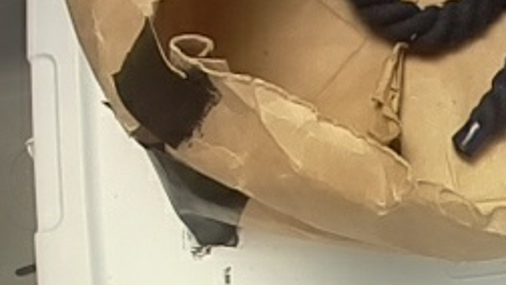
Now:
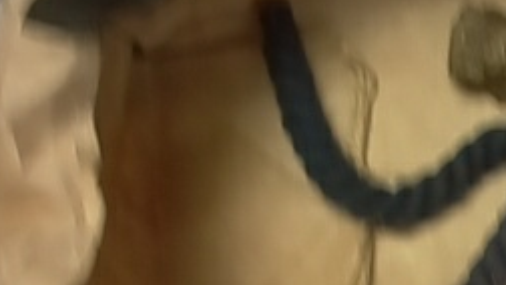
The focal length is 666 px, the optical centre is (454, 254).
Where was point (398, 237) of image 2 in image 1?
[425, 61]
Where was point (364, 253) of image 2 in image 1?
[394, 72]
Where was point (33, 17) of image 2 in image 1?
out of view
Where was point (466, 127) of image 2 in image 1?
out of view
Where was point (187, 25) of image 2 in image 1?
out of view
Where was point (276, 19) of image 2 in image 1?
out of view
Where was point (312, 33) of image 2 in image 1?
out of view
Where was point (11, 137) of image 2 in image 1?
out of view
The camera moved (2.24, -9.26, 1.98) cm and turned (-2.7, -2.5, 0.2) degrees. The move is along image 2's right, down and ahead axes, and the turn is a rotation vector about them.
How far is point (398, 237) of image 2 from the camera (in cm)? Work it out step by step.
Same point in image 1: (425, 61)
Lens distortion: small
With the camera's turn undone = (425, 61) rotated by (2.7, 2.5, -0.2) degrees = (453, 27)
Shift in y = 27 - 237 = -210 px
Pixels from centre = 27 - 254 = -227 px
Depth = (focal length · move down - pixels from centre · move ahead) / shift = (666 · (-9.26) - (-227) · 1.98) / (-210) = (-6167.16 - (-449.46)) / (-210) = -5717.7 / (-210) = 27.2 cm
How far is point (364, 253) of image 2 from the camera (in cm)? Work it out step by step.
Same point in image 1: (394, 72)
Lens distortion: small
With the camera's turn undone = (394, 72) rotated by (2.7, 2.5, -0.2) degrees = (422, 39)
Shift in y = 39 - 253 = -214 px
Pixels from centre = 39 - 254 = -215 px
Depth = (focal length · move down - pixels from centre · move ahead) / shift = (666 · (-9.26) - (-215) · 1.98) / (-214) = (-6167.16 - (-425.7)) / (-214) = -5741.46 / (-214) = 26.8 cm
